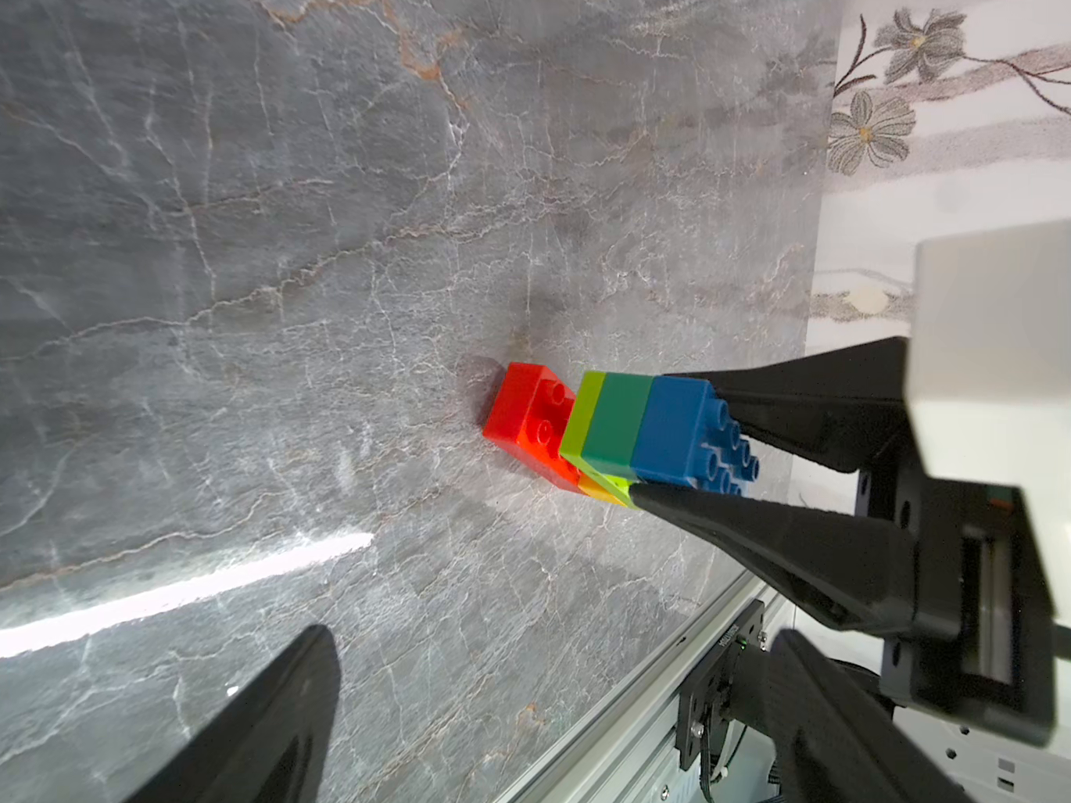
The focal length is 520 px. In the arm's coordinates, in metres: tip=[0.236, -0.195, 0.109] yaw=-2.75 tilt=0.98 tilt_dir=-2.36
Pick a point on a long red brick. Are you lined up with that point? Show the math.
Long red brick: at (529, 417)
Going straight down, the gripper lands at: (273, 518)
Gap right in the picture ≈ 0.090 m
Gap up in the picture ≈ 0.013 m
Picture right, in the arm's axes = (cos(yaw), sin(yaw)) = (cos(-2.75), sin(-2.75)) = (-0.924, -0.382)
Picture up, in the arm's axes = (-sin(yaw), cos(yaw)) = (0.382, -0.924)
Move = gap right * picture right + gap up * picture up = 0.090 * (-0.924, -0.382) + 0.013 * (0.382, -0.924) = (-0.078, -0.046) m
Target = tip + move = (0.236, -0.195) + (-0.078, -0.046) = (0.158, -0.241) m
Distance to move = sqrt((-0.078)^2 + (-0.046)^2) = 0.091 m
Lined up (within 0.02 m)? 0.091 >= 0.02, so no
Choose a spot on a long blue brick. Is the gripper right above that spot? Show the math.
Long blue brick: at (675, 427)
Going straight down, the gripper lands at: (273, 518)
Gap right in the picture ≈ 0.091 m
Gap up in the picture ≈ 0.019 m
Picture right, in the arm's axes = (cos(yaw), sin(yaw)) = (cos(-2.75), sin(-2.75)) = (-0.924, -0.382)
Picture up, in the arm's axes = (-sin(yaw), cos(yaw)) = (0.382, -0.924)
Move = gap right * picture right + gap up * picture up = 0.091 * (-0.924, -0.382) + 0.019 * (0.382, -0.924) = (-0.077, -0.052) m
Target = tip + move = (0.236, -0.195) + (-0.077, -0.052) = (0.159, -0.247) m
Distance to move = sqrt((-0.077)^2 + (-0.052)^2) = 0.093 m
Lined up (within 0.02 m)? 0.093 >= 0.02, so no
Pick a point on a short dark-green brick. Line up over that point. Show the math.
Short dark-green brick: at (619, 421)
Going straight down, the gripper lands at: (273, 518)
Gap right in the picture ≈ 0.092 m
Gap up in the picture ≈ 0.017 m
Picture right, in the arm's axes = (cos(yaw), sin(yaw)) = (cos(-2.75), sin(-2.75)) = (-0.924, -0.382)
Picture up, in the arm's axes = (-sin(yaw), cos(yaw)) = (0.382, -0.924)
Move = gap right * picture right + gap up * picture up = 0.092 * (-0.924, -0.382) + 0.017 * (0.382, -0.924) = (-0.079, -0.051) m
Target = tip + move = (0.236, -0.195) + (-0.079, -0.051) = (0.157, -0.246) m
Distance to move = sqrt((-0.079)^2 + (-0.051)^2) = 0.094 m
Lined up before the move (within 0.02 m)? 0.094 >= 0.02, so no
